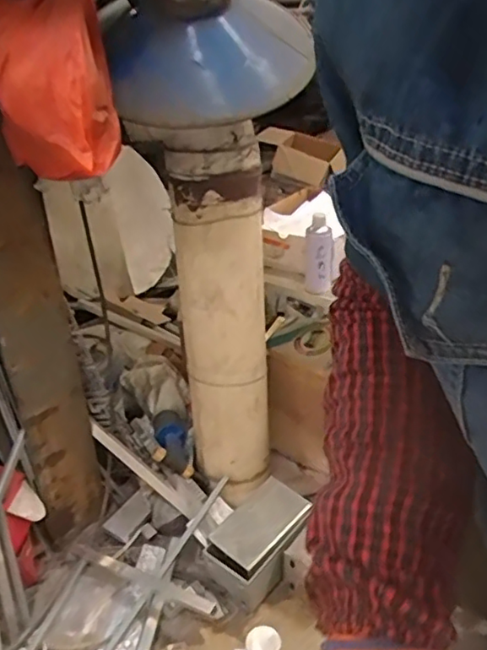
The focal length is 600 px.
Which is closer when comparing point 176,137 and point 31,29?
point 31,29

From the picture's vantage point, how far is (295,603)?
4.427 feet

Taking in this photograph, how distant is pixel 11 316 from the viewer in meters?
1.260

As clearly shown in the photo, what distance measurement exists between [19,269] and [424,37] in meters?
1.160

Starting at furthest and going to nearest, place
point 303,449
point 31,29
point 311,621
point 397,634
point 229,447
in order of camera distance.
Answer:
point 303,449, point 229,447, point 311,621, point 31,29, point 397,634

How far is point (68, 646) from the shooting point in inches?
50.57

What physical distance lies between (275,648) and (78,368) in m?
0.779

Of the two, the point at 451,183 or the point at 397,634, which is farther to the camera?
the point at 397,634

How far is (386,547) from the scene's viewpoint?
0.333 meters

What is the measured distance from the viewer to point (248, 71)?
1116mm

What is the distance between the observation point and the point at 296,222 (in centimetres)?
180.1

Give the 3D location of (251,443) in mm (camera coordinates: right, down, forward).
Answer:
(21, 308, 1551)

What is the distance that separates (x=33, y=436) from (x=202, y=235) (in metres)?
0.595

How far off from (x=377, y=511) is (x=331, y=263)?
1.160 m

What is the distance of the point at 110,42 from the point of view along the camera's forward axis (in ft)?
3.581

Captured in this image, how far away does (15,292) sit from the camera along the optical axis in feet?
4.097

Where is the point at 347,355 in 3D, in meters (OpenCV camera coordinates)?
(0.072, 0.021, 0.412)

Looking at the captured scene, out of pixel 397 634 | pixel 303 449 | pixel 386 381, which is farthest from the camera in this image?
pixel 303 449

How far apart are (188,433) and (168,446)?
3.57 inches

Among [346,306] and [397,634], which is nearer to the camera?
[397,634]

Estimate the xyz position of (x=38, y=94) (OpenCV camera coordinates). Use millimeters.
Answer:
(-334, -374, 1013)

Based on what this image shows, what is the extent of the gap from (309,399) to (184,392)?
0.406 m

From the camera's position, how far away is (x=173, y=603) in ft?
4.456
